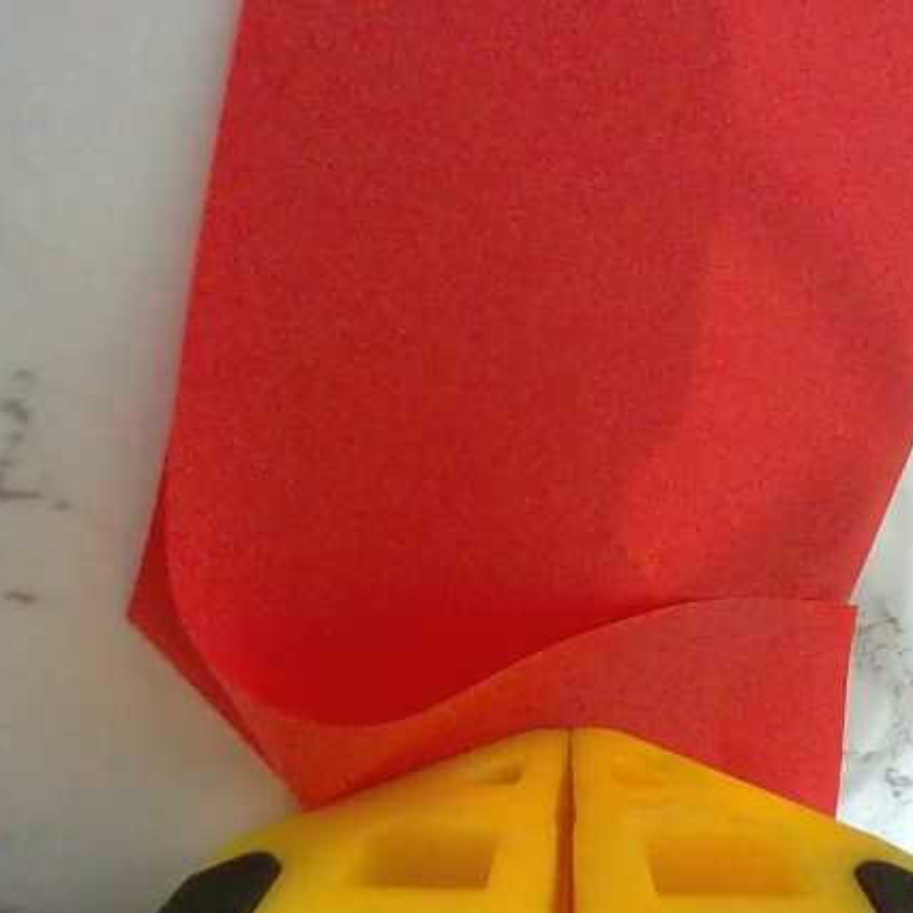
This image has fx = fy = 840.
The left/right displacement of the red paper located at 581,294 relative to the tool tip is 0.1cm right.
In the eye-in-hand camera, the up/down gap between the gripper's aim and the red paper located at 581,294 is 5.4cm up.
